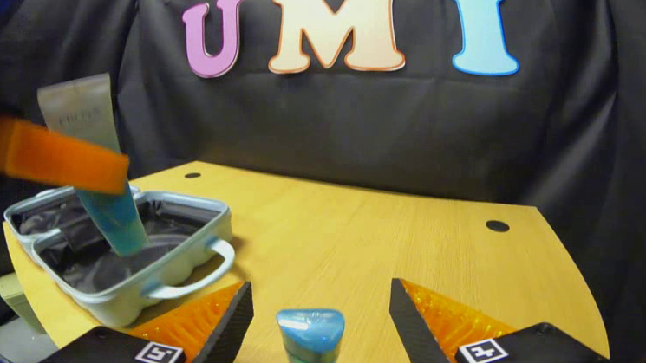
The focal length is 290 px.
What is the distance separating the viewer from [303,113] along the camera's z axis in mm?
740

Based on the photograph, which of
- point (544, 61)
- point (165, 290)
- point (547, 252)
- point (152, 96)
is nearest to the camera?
point (165, 290)

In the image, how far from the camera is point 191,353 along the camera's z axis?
76 mm

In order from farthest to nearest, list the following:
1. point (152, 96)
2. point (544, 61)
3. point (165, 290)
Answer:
point (152, 96)
point (544, 61)
point (165, 290)

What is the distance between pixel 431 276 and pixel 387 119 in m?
0.449

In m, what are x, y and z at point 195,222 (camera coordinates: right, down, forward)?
(-0.232, 0.087, 0.467)

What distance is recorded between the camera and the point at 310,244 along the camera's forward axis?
1.637ft

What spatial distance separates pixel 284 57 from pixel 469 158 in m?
0.588

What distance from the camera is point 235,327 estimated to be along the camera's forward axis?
4.44 inches

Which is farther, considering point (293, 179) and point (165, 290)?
point (293, 179)

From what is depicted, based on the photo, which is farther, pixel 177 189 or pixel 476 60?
pixel 177 189

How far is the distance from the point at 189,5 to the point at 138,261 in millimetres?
968

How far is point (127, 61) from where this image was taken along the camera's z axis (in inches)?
33.30

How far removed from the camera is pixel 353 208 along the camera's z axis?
64.7 centimetres

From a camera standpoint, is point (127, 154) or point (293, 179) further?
point (127, 154)

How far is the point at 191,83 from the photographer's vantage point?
819mm

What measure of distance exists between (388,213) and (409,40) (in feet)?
1.611

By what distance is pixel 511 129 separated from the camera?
1.903 feet

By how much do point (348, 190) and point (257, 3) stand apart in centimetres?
70.0

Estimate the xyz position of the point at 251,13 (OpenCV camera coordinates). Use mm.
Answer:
(-219, -578, 684)

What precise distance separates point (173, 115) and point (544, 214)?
4.260ft

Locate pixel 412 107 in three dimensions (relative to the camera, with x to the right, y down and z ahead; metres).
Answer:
(0.223, -0.206, 0.645)

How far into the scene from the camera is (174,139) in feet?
3.083
